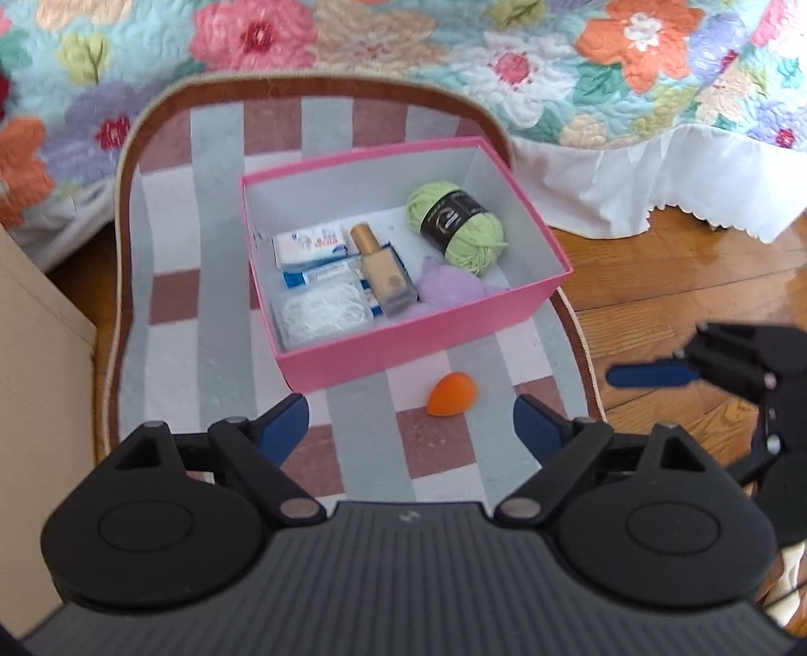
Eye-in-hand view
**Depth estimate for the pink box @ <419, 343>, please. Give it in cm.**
34.9 centimetres.

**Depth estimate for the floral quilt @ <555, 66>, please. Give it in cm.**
33.7 centimetres.

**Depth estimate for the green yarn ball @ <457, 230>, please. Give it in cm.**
39.7 centimetres.

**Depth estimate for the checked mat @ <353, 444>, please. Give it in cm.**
34.5 centimetres.

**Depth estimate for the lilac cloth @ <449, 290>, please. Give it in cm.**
39.2 centimetres.

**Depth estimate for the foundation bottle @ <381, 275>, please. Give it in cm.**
38.3 centimetres.

